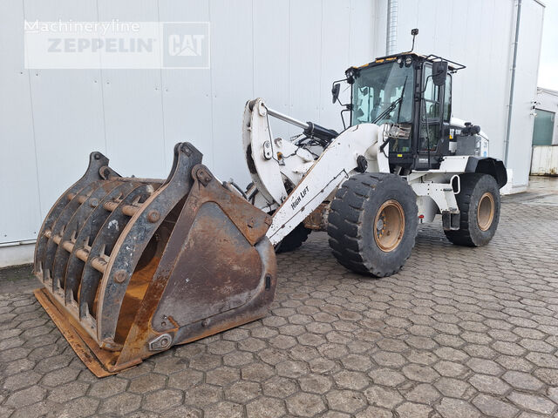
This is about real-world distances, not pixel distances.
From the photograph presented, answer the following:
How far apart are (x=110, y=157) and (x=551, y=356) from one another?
4834mm

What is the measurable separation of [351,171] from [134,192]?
2491 millimetres

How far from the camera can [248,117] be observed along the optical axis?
3.84m

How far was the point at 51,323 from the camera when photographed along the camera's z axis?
2990mm

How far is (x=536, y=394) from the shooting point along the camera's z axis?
209 cm

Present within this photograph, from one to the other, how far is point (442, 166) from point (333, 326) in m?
3.49

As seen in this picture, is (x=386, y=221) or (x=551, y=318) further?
(x=386, y=221)

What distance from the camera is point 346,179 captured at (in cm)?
420

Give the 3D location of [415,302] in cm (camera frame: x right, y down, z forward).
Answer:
(121, 83, 341)

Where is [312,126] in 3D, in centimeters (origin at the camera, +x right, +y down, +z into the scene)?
(39, -96, 447)

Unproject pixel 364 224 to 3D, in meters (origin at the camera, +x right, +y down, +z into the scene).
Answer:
(0.82, 0.15, 3.68)

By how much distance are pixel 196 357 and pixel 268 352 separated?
1.54 ft

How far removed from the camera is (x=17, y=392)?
2129 mm

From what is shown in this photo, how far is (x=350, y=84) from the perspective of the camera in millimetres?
5453

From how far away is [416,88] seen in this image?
4656 millimetres

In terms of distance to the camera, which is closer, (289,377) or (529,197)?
(289,377)

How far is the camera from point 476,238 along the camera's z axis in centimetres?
543

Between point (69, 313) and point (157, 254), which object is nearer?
point (69, 313)

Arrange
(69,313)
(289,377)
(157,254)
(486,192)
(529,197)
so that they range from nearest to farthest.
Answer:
(289,377) → (69,313) → (157,254) → (486,192) → (529,197)

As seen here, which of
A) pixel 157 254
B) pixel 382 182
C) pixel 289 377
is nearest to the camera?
pixel 289 377

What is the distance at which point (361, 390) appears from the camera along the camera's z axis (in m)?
2.12

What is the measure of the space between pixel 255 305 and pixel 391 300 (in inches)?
51.8

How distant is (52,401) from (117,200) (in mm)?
1408
